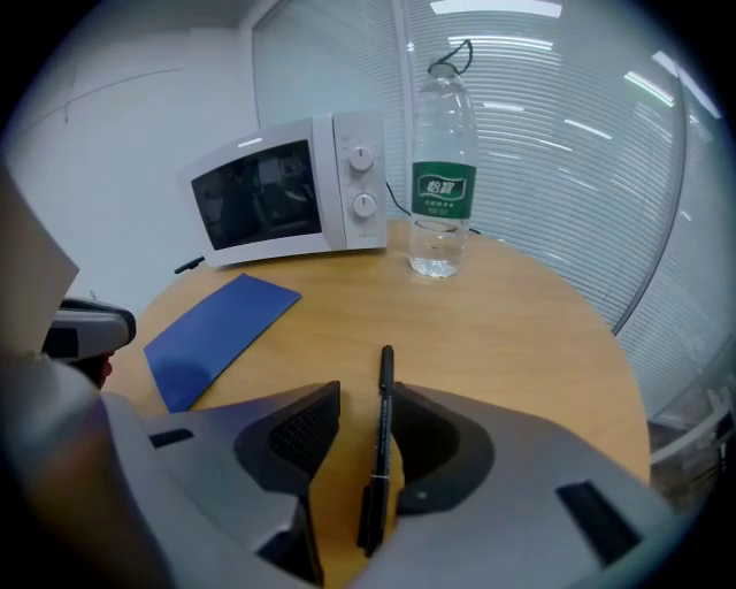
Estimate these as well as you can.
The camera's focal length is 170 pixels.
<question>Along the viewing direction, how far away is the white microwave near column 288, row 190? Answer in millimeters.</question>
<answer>Close to 264 millimeters.</answer>
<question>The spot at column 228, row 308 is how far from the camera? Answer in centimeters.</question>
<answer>22.1 centimeters or so.</answer>
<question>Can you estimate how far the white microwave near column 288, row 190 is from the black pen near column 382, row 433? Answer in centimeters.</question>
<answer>About 36.3 centimeters.</answer>
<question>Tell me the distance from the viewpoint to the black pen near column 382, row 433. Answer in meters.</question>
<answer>Close to 0.110 meters.</answer>
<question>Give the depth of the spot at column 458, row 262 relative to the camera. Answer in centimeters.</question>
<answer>About 25.6 centimeters from the camera.</answer>
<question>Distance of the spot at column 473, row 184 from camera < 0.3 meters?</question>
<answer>Yes</answer>
